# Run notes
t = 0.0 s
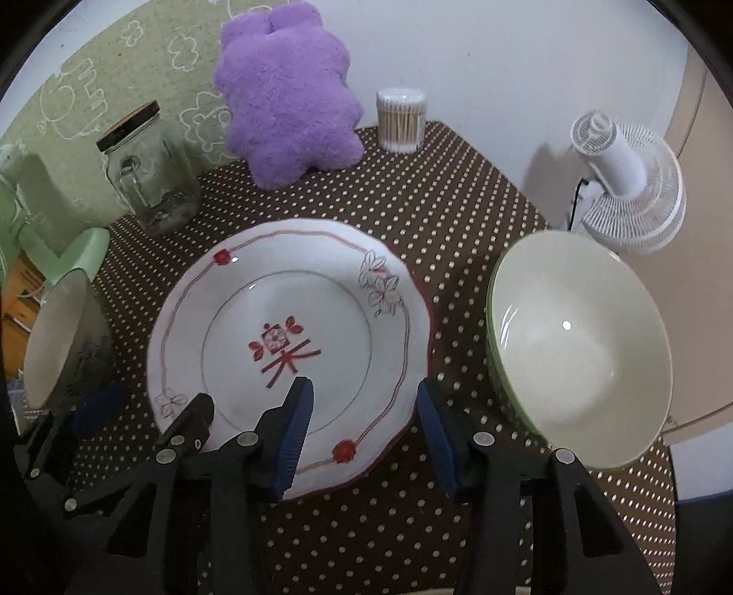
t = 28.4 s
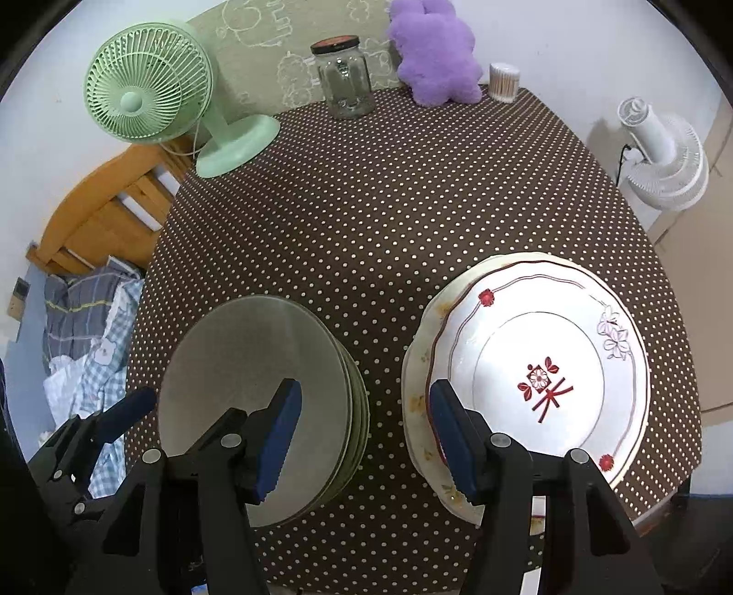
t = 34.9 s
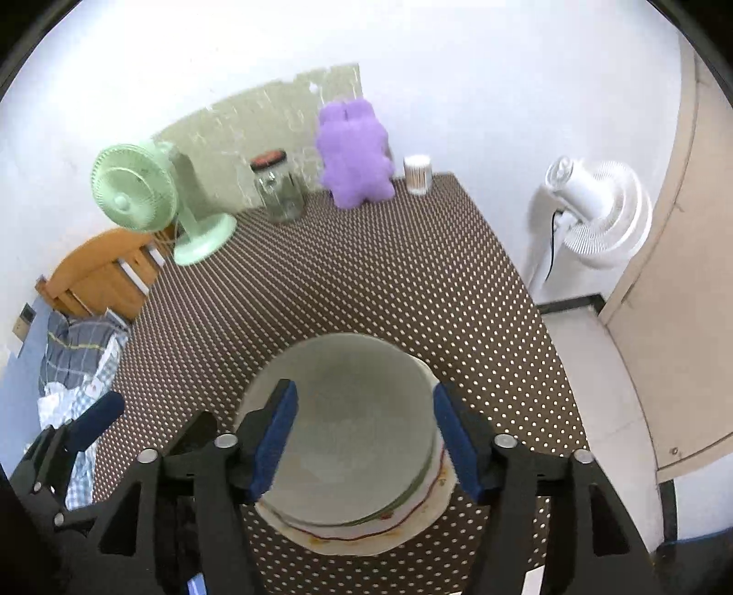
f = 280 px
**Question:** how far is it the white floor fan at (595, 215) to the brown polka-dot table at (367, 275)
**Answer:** Roughly 53.6 centimeters in a straight line.

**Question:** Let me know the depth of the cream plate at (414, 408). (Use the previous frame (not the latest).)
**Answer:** That's 16.5 centimeters.

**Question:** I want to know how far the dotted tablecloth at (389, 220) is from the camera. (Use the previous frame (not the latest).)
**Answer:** Roughly 27.6 centimeters from the viewpoint.

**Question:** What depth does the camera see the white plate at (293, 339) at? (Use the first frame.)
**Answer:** Around 17.2 centimeters.

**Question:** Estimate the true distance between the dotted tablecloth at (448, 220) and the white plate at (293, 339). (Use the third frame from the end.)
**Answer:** Around 15.9 centimeters.

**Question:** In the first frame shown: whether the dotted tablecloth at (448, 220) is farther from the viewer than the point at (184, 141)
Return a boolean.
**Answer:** False

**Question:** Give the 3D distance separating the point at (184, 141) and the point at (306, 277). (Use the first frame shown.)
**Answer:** The distance is about 28.6 centimeters.

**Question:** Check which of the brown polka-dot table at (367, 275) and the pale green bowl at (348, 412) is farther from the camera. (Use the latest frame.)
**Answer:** The brown polka-dot table sits farther back.

